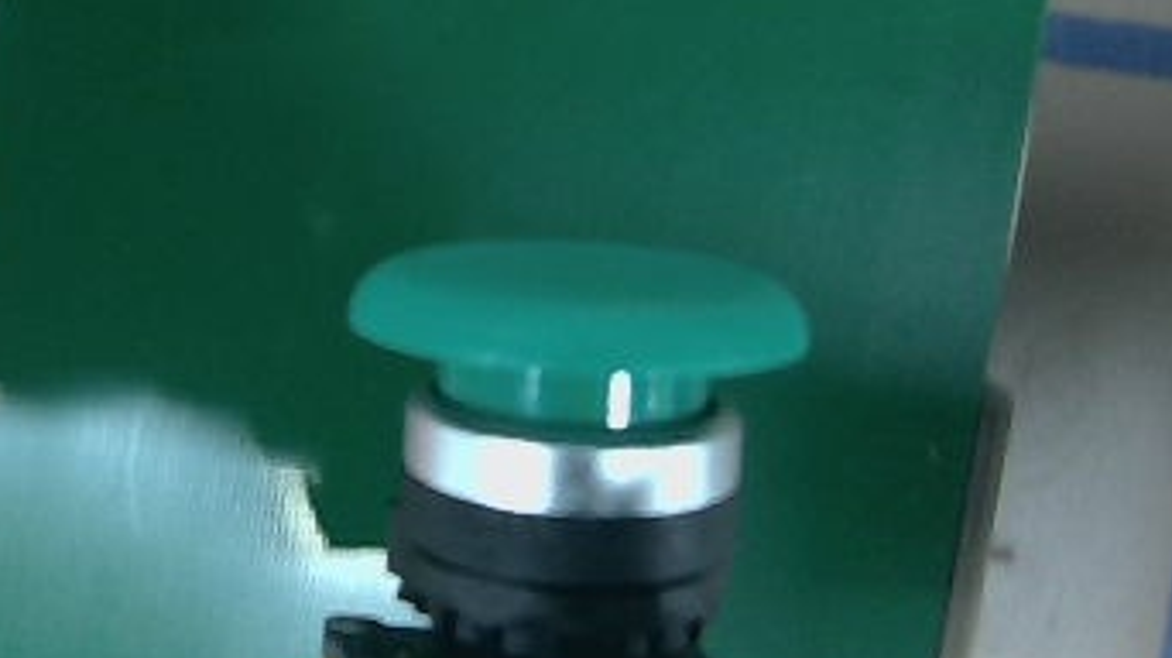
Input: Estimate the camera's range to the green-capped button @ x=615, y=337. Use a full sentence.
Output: From the lens, the green-capped button @ x=615, y=337 is about 0.139 metres away.
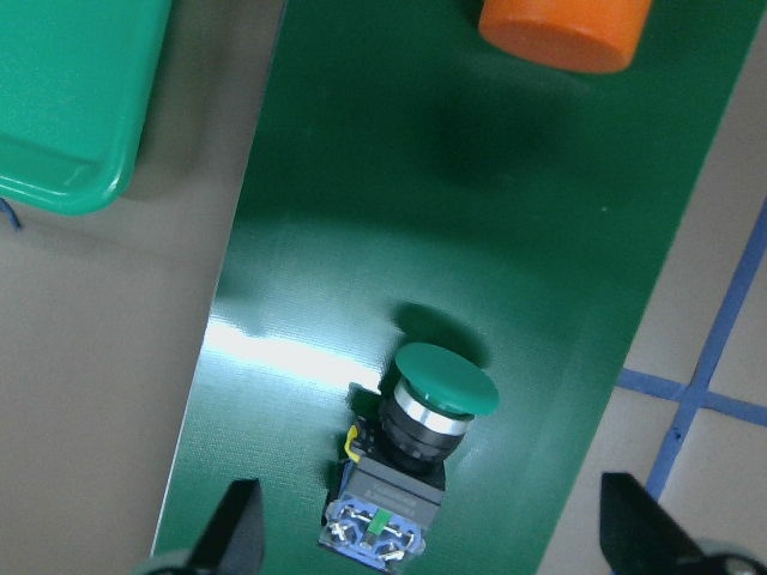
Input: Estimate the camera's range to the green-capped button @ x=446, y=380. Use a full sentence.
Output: From the lens, the green-capped button @ x=446, y=380 is about 0.183 metres away.
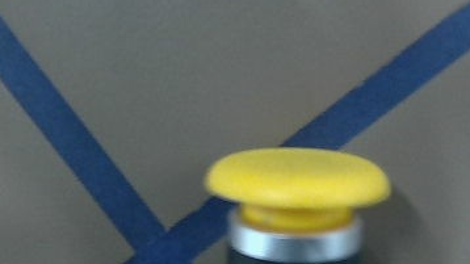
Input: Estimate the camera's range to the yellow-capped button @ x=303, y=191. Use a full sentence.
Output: From the lens, the yellow-capped button @ x=303, y=191 is about 0.121 metres away.
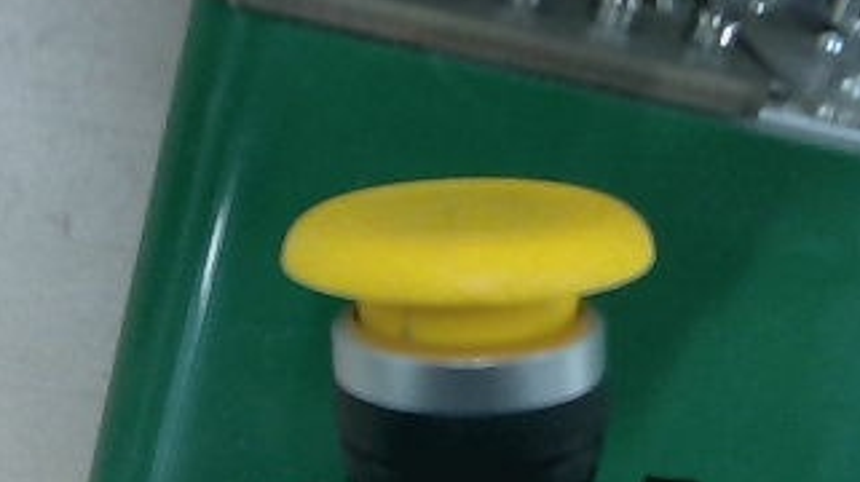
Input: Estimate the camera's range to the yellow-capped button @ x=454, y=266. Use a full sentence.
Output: From the lens, the yellow-capped button @ x=454, y=266 is about 0.135 metres away.
